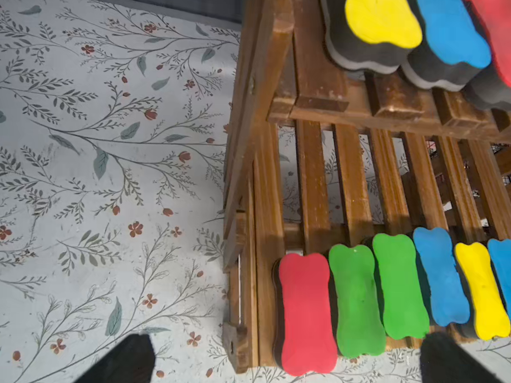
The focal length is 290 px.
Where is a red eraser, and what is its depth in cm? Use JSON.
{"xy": [309, 344], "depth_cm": 17.7}
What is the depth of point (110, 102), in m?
0.383
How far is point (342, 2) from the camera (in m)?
0.125
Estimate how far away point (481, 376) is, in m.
0.073
